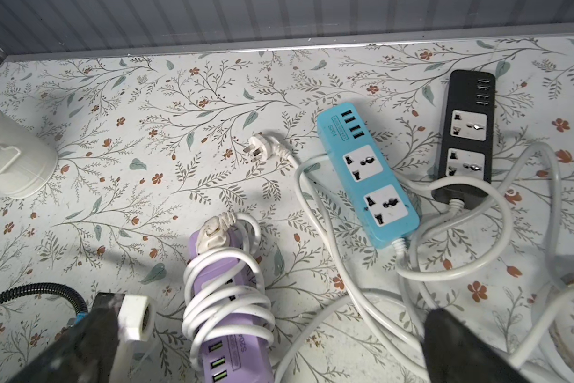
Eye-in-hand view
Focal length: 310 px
[request] Up or down in my own frame, to aim at the purple power strip at x=230, y=350?
[reply] Move the hand down.
[request] Hey, is the blue power strip at x=369, y=172 within 44 cm of your fingertips right now? Yes or no?
[reply] yes
[request] Whether the purple power strip at x=230, y=350 is to the gripper's right. Yes or no?
[reply] no
[request] In which lateral direction, left or right, does the plug at x=214, y=233 sit relative to the gripper?
[reply] Left, no doubt.
